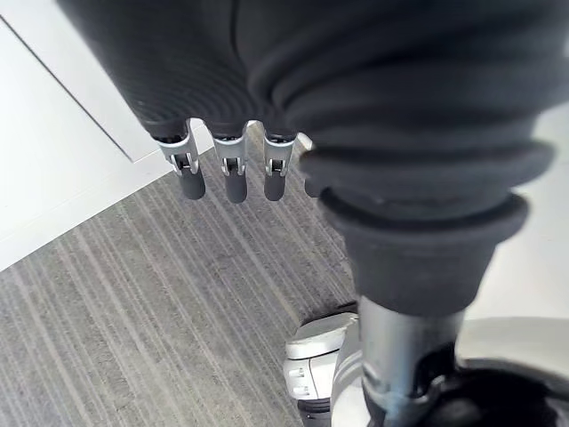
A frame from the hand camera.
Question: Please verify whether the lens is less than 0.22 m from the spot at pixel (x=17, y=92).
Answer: no

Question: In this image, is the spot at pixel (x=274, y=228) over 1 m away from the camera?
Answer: no

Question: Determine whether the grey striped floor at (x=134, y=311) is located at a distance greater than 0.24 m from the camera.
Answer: yes

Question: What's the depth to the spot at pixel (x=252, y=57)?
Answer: about 0.061 m

